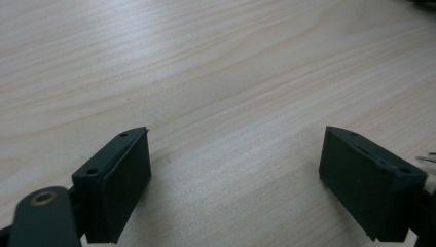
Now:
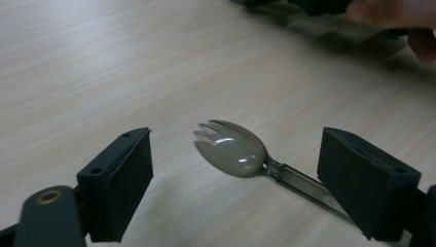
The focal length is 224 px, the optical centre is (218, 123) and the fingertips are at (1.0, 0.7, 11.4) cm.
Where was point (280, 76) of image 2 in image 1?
out of view
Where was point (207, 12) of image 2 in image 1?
[369, 9]
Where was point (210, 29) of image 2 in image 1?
[381, 30]
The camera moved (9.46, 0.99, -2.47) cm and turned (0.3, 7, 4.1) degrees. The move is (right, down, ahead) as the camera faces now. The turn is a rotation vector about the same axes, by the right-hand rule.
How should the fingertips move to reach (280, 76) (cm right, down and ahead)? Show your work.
In image 1: out of view, so can't triangulate
Depth by eye ≈ 16.9 cm
Right of the camera = (x - centre x) · depth / focal length = (280 - 218) · 16.9 / 224 = 4.7 cm
Down from the camera = (y - centre y) · depth / focal length = (76 - 123) · 16.9 / 224 = -3.5 cm
Offset = (right, down, depth) - fingertips = (4.7, -3.5, 16.9) - (1.0, 0.7, 11.4) = (3.7, -4.2, 5.5) cm
Between the fingers? no
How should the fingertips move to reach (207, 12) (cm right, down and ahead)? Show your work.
In image 1: (369, 9)
Lens distortion: small
With the camera's turn undone = (369, 9) rotated by (-0.3, -7, -4.1) degrees = (324, 9)
Parallax in x = 324 - 207 = 117 px
Pixels from centre = 324 - 218 = 106 px
Depth = (focal length · move right - pixels from centre · move ahead) / parallax = (224 · 9.46 - 106 · (-2.47)) / 117 = (2119.04 - (-261.82)) / 117 = 2380.86 / 117 = 20.3 cm
Right of the camera = (x - centre x) · depth / focal length = (207 - 218) · 20.3 / 224 = -1.0 cm
Down from the camera = (y - centre y) · depth / focal length = (12 - 123) · 20.3 / 224 = -10.1 cm
Offset = (right, down, depth) - fingertips = (-1.0, -10.1, 20.3) - (1.0, 0.7, 11.4) = (-2.0, -10.8, 8.9) cm
Between the fingers? no
